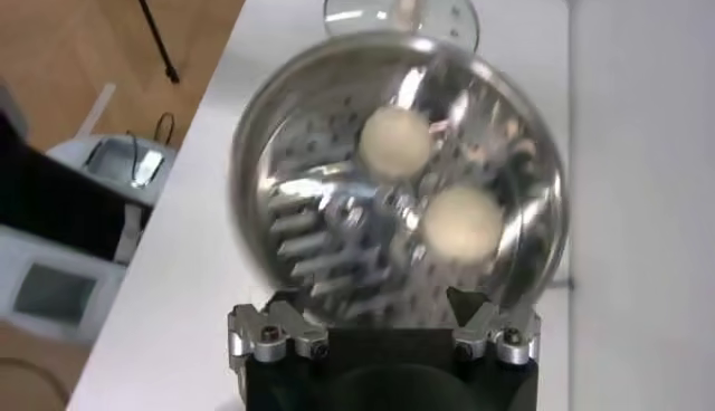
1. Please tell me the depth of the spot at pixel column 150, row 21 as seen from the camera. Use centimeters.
~123 cm
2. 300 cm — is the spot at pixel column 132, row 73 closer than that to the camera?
yes
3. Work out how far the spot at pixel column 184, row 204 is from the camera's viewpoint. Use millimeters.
~504 mm
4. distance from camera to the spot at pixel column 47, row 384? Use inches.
~41 in
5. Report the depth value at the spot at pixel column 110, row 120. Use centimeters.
~132 cm
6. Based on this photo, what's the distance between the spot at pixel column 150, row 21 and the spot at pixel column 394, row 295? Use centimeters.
~136 cm
